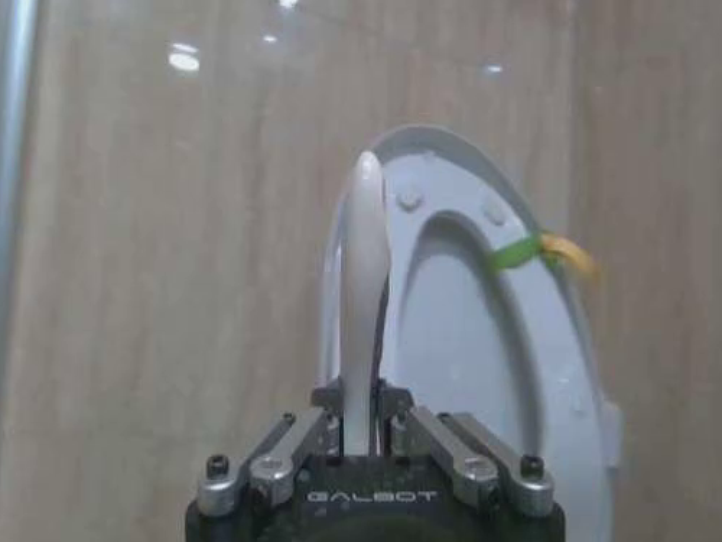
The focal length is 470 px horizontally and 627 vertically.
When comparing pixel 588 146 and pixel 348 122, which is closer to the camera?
pixel 348 122

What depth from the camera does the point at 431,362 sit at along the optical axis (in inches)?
25.73

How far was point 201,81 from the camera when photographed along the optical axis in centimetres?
85.7

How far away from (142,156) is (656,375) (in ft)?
3.25

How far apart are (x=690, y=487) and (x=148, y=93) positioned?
1.08 meters

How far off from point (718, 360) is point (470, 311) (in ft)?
1.51

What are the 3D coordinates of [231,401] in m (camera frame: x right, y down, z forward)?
(-0.229, 0.171, 0.825)

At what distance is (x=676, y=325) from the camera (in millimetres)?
878

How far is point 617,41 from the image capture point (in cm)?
104.0

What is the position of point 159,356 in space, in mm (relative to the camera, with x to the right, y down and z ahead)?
(-343, 108, 789)

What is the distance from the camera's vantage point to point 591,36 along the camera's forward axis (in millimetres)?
1112

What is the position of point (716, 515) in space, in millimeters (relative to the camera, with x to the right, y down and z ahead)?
(577, 297, 793)

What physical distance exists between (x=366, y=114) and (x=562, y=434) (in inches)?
23.66

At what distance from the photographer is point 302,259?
88.8cm

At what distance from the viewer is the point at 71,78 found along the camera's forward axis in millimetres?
772

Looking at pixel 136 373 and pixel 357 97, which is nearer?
pixel 136 373

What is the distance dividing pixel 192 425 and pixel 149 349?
0.12 metres

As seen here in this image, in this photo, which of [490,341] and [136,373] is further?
[136,373]

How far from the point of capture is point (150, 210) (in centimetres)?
80.7

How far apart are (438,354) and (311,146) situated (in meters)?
0.44

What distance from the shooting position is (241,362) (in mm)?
835

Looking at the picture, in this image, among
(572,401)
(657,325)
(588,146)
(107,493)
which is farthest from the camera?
(588,146)

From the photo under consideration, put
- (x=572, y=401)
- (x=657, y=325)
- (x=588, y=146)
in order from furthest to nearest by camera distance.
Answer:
(x=588, y=146) → (x=657, y=325) → (x=572, y=401)
